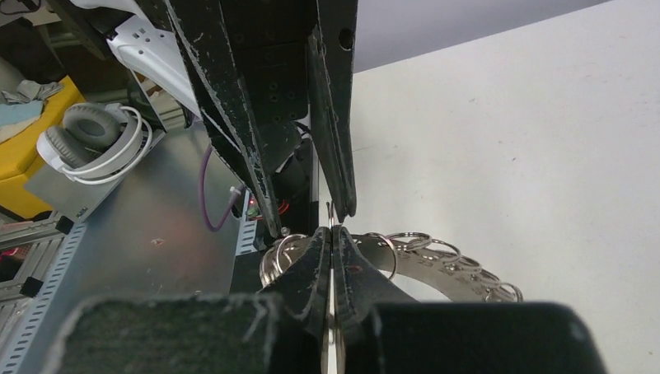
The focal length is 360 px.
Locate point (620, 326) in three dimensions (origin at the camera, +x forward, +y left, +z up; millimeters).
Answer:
(319, -268, -129)

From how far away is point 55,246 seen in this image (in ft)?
2.209

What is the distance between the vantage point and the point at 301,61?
182 mm

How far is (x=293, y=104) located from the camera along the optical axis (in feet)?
0.640

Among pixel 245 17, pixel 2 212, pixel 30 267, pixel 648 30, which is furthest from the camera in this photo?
pixel 2 212

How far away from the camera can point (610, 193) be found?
0.396m

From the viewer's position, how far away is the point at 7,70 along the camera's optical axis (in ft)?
7.798

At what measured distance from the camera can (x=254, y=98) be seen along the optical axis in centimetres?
17.8

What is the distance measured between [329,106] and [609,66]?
1.786ft

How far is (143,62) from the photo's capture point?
1.410ft

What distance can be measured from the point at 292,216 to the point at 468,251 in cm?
24.5

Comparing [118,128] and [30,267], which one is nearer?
[30,267]

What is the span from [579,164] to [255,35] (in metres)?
0.435

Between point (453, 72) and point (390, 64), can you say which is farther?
point (390, 64)

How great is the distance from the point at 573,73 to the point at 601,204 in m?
0.237

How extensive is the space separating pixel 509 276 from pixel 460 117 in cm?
26.1

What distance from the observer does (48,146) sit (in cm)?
69.7

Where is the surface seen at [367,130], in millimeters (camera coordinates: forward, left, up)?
(588, -63, 93)

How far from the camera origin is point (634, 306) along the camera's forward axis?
32.5cm

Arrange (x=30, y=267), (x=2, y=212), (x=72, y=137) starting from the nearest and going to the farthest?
(x=30, y=267), (x=72, y=137), (x=2, y=212)

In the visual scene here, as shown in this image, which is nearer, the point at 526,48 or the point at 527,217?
the point at 527,217

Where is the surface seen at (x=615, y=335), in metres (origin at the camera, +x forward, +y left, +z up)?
(0.316, -0.261, -0.136)

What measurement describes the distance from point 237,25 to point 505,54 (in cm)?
57.1
